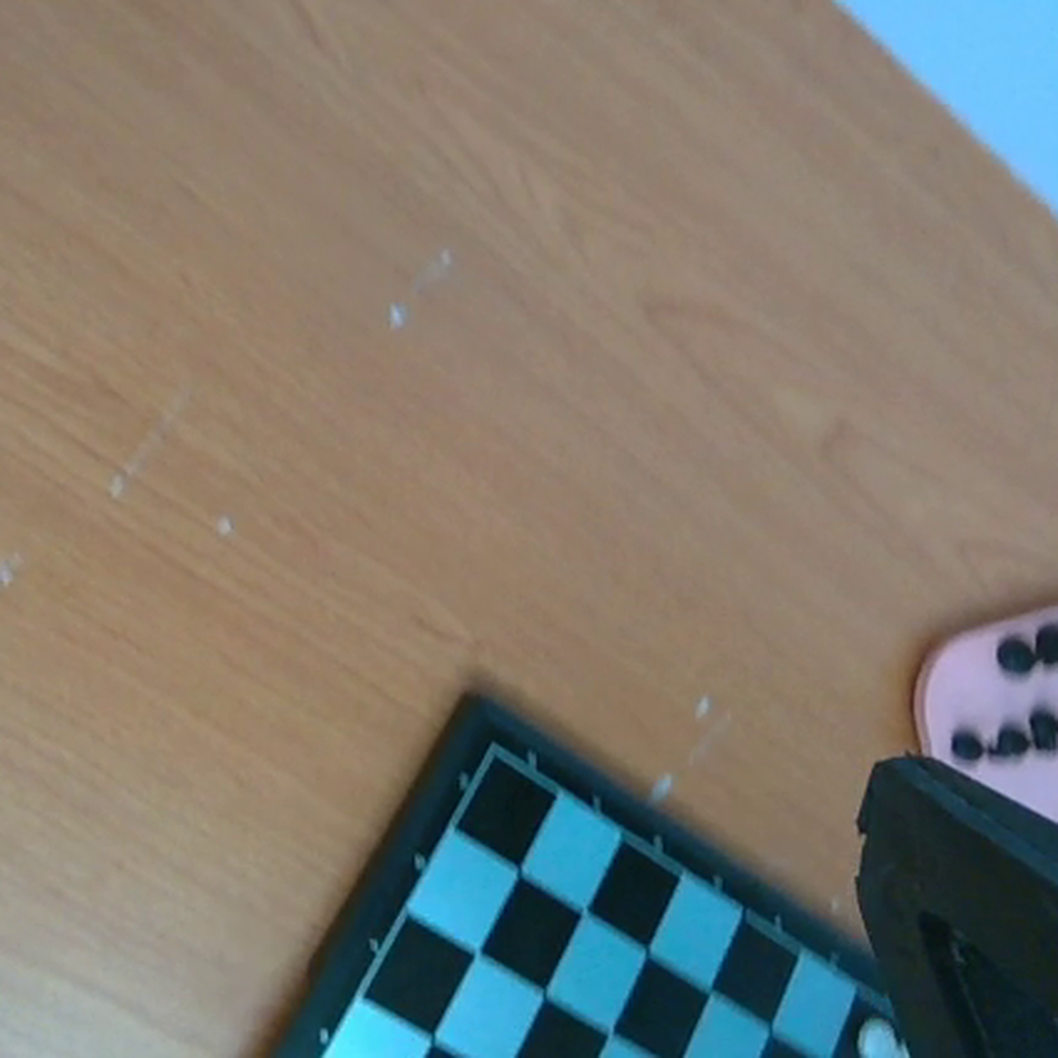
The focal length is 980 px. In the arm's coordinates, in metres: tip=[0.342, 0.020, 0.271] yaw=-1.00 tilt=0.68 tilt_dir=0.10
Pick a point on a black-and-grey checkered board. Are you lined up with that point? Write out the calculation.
Black-and-grey checkered board: pixel (550, 935)
Going straight down, the gripper lands at: (156, 680)
Error right in the image: about 0.142 m
Error up in the image: about -0.094 m
Image right, in the arm's axes = (cos(yaw), sin(yaw)) = (cos(-1.00), sin(-1.00)) = (0.540, -0.841)
Image up, in the arm's axes = (-sin(yaw), cos(yaw)) = (0.841, 0.540)
Move = error right * image right + error up * image up = 0.142 * (0.540, -0.841) + (-0.094) * (0.841, 0.540) = (-0.002, -0.170) m
Target = tip + move = (0.342, 0.020) + (-0.002, -0.170) = (0.340, -0.150) m
Length of the move = sqrt((-0.002)^2 + (-0.170)^2) = 0.170 m
Lined up (within 0.02 m)? 0.170 >= 0.02, so no
